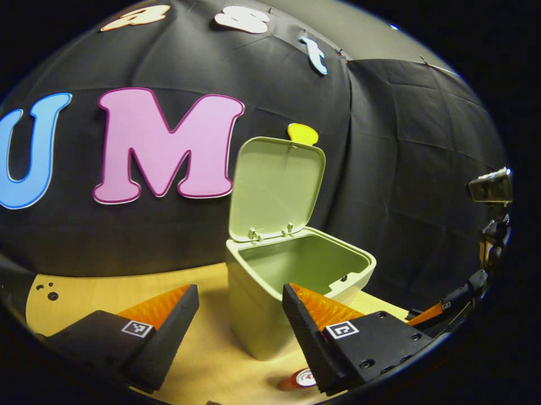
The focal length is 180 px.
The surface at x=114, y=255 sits 32.9 centimeters from the camera.
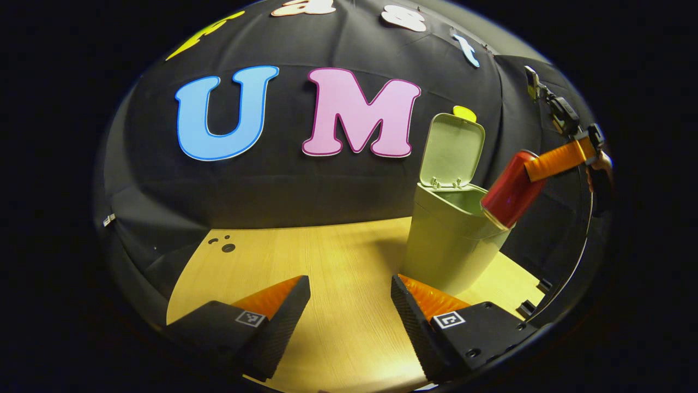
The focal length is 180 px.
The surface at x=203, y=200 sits 44.5 centimeters from the camera.
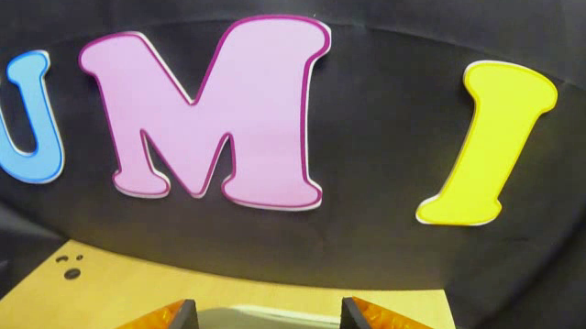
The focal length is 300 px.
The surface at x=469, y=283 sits 52.4 centimeters from the camera.
